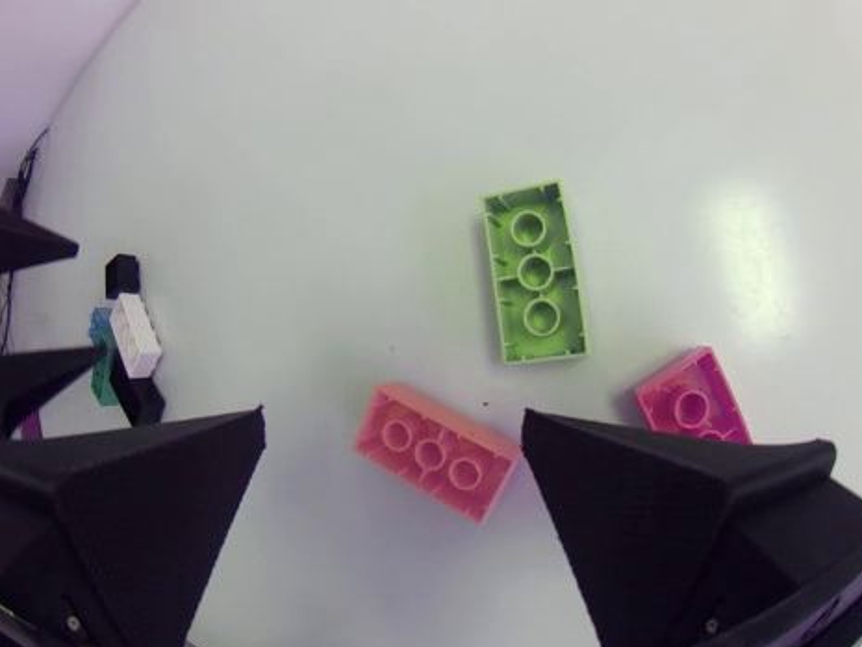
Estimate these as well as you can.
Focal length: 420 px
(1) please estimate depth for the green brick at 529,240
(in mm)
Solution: 148 millimetres
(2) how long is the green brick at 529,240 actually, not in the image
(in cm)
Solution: 6.2 centimetres
